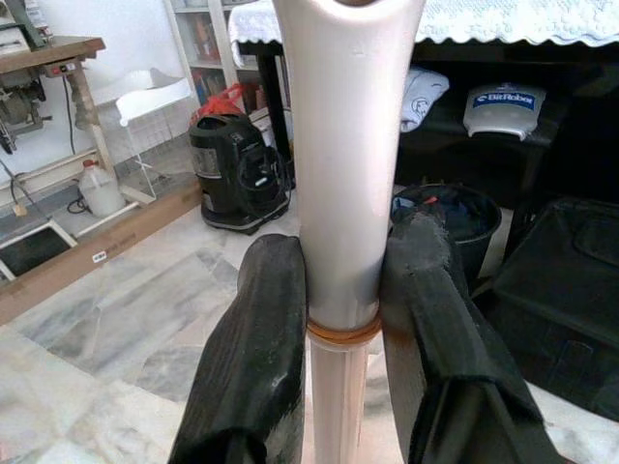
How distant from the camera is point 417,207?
3.495 ft

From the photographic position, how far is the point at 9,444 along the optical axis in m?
0.966

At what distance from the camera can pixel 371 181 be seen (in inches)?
3.07

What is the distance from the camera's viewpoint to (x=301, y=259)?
0.088m

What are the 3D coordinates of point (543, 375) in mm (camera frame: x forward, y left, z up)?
(875, -516, -326)

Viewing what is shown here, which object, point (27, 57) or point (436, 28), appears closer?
point (436, 28)

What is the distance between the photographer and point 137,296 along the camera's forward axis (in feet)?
4.308

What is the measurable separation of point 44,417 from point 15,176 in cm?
99.5

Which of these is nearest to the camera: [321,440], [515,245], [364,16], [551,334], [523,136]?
[364,16]

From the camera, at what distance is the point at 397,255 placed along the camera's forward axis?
86mm

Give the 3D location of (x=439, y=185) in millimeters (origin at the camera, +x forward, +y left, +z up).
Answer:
(1135, -365, 133)

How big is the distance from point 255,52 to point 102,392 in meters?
1.170

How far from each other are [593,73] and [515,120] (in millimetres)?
303

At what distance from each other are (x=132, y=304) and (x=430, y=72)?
1195 mm

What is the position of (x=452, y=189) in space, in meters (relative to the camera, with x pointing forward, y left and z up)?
(1.112, -0.393, 0.117)

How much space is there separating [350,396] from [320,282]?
60mm

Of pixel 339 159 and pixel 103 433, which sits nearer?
pixel 339 159

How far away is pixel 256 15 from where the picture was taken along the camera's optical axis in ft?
4.218

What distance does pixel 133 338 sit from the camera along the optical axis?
117.3 cm

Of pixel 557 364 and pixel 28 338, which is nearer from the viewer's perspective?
pixel 557 364

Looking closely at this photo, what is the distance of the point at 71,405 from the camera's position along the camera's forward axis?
1027 millimetres

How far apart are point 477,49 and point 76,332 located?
1.427 m

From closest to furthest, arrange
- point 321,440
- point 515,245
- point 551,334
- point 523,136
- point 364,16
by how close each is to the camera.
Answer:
point 364,16 < point 321,440 < point 551,334 < point 523,136 < point 515,245
